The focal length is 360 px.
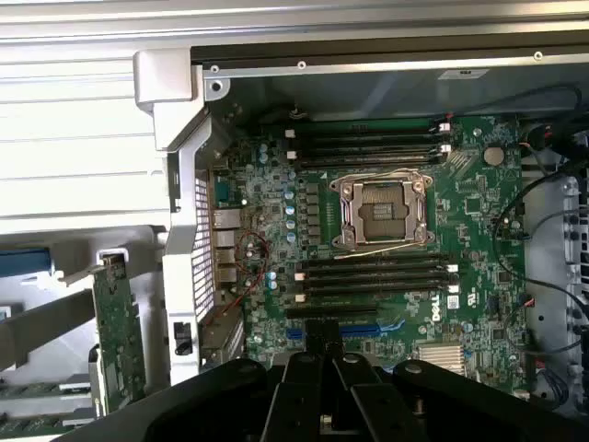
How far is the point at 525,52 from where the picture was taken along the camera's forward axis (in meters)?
0.215

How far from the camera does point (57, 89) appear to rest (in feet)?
1.231

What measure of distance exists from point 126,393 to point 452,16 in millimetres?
483

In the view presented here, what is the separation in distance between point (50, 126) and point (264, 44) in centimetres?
29.2

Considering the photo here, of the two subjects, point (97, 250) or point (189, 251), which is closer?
point (189, 251)

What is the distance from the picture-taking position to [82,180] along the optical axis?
37.7 centimetres

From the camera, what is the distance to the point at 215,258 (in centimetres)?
33.1

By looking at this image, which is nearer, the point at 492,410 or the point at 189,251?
the point at 492,410

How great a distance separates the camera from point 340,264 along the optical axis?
35.8cm

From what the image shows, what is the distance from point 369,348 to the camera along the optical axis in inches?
14.29

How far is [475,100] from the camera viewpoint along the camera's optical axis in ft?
1.023

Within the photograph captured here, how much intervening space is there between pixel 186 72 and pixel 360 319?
271mm

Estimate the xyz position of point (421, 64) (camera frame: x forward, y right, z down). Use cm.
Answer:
(21.2, 7.5, -9.4)

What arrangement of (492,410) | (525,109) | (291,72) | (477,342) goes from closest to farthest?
(492,410) → (291,72) → (525,109) → (477,342)

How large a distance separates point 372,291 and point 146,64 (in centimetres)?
27.2

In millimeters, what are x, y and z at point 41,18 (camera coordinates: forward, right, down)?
(367, -258, -211)

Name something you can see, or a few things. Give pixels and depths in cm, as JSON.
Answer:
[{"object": "green motherboard", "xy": [276, 230], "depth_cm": 35.9}, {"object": "white DELL logo", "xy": [435, 309], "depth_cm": 36.2}]

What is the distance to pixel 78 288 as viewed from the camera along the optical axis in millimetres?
369
